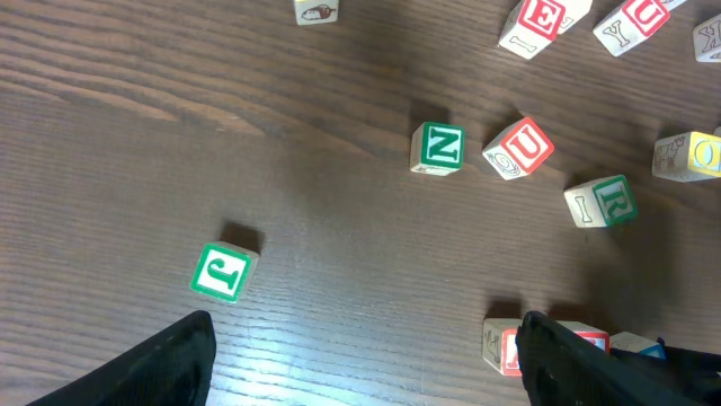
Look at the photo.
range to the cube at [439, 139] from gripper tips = 17.5 centimetres
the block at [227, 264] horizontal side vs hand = left
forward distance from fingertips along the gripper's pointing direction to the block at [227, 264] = 11.3 centimetres
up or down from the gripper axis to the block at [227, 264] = down
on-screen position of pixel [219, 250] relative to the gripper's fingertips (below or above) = above
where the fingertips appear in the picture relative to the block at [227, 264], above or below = below
